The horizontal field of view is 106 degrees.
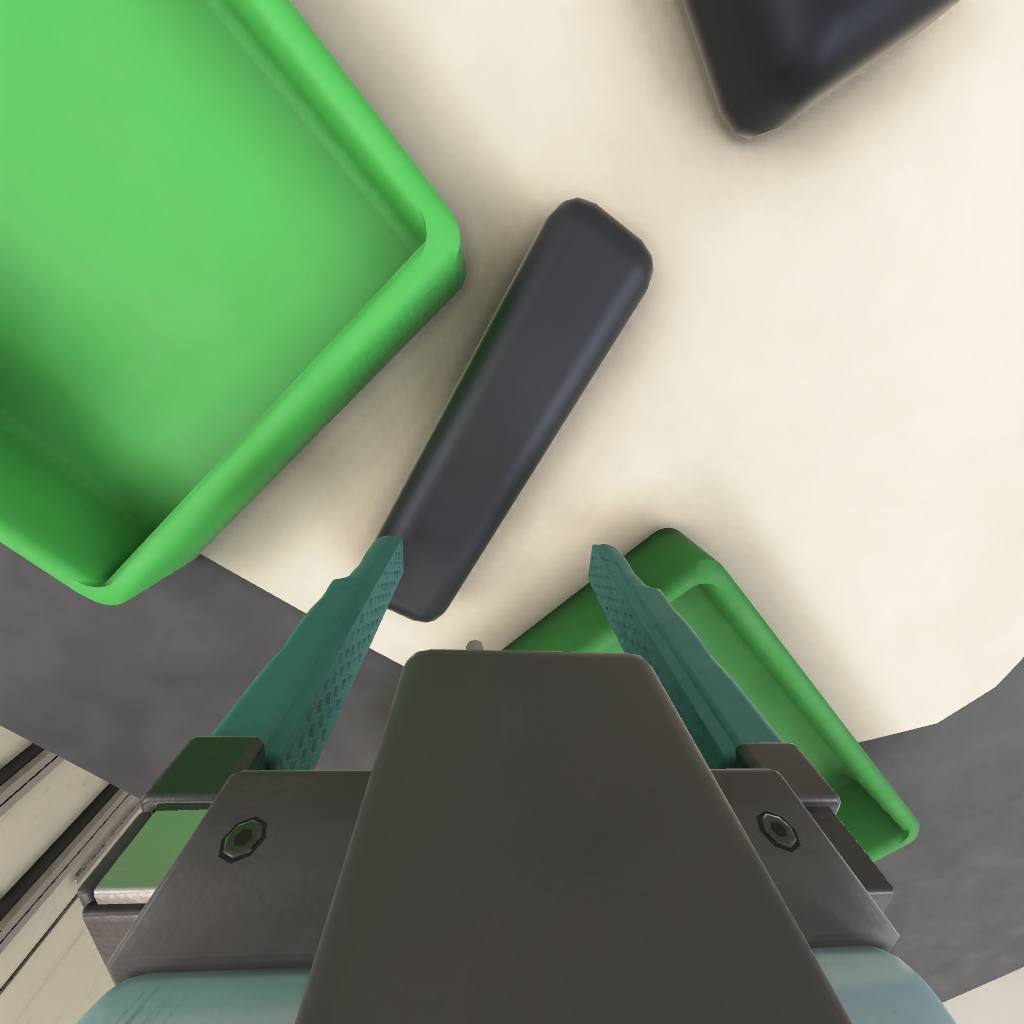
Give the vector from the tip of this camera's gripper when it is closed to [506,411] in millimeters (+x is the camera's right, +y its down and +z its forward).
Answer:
(4, -62, -7)

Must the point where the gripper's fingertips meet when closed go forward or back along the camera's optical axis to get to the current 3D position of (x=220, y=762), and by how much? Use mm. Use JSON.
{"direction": "back", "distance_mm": 105}

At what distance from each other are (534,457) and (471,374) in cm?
4.4

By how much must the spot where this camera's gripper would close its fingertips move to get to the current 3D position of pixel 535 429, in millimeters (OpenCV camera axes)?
(16, -55, -4)

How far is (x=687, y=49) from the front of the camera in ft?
0.500

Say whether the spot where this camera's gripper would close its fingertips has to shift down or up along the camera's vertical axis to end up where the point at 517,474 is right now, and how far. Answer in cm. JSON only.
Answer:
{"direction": "up", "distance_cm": 3.7}

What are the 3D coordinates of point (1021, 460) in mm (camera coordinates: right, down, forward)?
(290, -29, 219)

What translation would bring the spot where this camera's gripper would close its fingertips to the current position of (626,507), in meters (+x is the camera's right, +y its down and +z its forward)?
(0.070, -0.022, 0.047)

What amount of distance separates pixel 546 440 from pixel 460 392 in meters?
0.042

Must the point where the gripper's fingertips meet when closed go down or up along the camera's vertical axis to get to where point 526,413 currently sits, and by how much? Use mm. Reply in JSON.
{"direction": "up", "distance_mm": 61}

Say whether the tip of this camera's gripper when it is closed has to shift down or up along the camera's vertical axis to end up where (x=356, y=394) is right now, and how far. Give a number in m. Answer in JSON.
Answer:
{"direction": "up", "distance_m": 0.077}

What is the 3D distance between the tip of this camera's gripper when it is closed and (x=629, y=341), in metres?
0.122

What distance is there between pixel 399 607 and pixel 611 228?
18.3cm

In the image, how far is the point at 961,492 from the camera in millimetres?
224

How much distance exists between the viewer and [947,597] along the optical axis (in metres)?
0.248

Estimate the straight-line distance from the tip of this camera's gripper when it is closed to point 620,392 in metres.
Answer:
0.104

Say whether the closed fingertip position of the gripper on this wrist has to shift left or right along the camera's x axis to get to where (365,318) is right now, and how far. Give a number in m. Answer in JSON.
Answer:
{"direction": "left", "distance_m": 0.046}

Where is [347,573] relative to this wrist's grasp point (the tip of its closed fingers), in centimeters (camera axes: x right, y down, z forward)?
(-8.7, 1.5, 5.0)

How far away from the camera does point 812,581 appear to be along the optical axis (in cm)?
23.8

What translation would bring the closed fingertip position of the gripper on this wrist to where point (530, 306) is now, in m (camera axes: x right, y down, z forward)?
(0.013, -0.099, -0.019)
